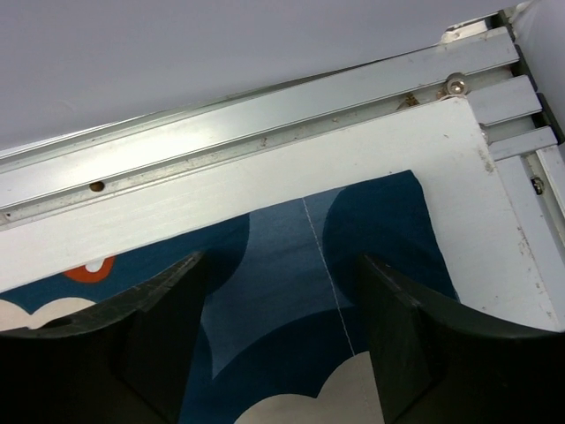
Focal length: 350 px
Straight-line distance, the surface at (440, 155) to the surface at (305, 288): 8.8cm.
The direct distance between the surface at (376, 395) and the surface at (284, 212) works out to 8.6cm.
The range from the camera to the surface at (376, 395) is 14.3cm.
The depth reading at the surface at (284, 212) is 16.1cm.
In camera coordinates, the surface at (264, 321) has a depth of 15.3cm.
